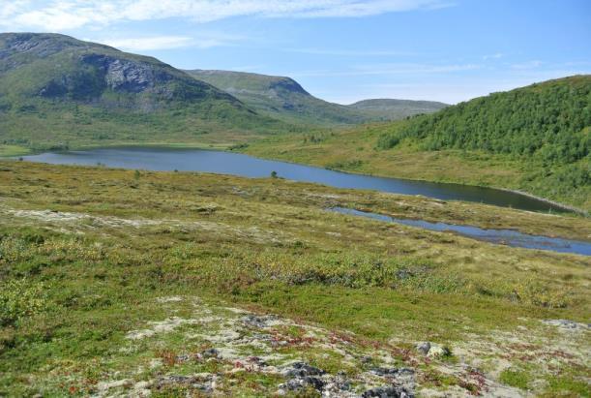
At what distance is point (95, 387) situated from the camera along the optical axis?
1803 cm

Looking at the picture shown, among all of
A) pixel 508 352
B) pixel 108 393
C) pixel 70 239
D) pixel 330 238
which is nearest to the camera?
pixel 108 393

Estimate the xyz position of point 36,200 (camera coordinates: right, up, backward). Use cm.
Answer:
(-3882, -29, -6394)

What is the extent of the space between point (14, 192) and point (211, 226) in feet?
119

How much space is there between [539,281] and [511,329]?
26.7 meters

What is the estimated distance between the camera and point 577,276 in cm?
6169

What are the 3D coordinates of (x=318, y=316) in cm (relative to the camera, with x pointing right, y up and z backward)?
(180, -905, -3303)

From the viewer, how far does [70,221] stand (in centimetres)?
4975

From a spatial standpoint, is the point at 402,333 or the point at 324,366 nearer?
the point at 324,366

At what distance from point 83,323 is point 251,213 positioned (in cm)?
5353

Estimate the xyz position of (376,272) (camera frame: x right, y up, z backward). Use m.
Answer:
(9.03, -8.17, -47.44)

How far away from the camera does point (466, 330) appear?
105ft

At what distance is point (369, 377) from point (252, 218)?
55.5 metres

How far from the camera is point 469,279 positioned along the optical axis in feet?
169

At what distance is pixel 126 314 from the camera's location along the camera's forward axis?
2742 cm

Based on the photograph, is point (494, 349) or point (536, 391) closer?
point (536, 391)

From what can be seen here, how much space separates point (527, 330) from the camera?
33.8m

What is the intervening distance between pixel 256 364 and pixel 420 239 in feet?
203

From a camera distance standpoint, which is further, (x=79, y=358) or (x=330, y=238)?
(x=330, y=238)

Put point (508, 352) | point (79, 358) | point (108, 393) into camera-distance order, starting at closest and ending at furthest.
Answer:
point (108, 393)
point (79, 358)
point (508, 352)

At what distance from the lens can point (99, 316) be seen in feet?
88.2

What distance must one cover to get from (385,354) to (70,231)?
117 ft

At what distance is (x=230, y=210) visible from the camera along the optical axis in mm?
79125
